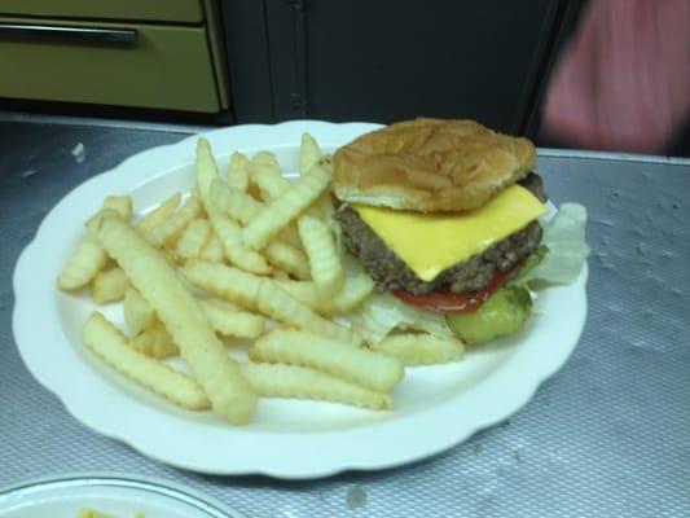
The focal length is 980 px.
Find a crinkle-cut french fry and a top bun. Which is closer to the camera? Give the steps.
Crinkle-cut french fry: pixel (179, 319), depth ≈ 46.9 cm
Top bun: pixel (429, 166), depth ≈ 52.9 cm
Comparison: 46.9 < 52.9
Answer: crinkle-cut french fry
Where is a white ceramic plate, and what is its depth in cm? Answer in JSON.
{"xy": [273, 424], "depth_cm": 47.7}
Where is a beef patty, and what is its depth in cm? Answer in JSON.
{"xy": [449, 276], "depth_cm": 50.5}
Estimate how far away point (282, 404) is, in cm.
49.0
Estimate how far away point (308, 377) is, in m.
0.464
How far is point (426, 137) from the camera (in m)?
0.550
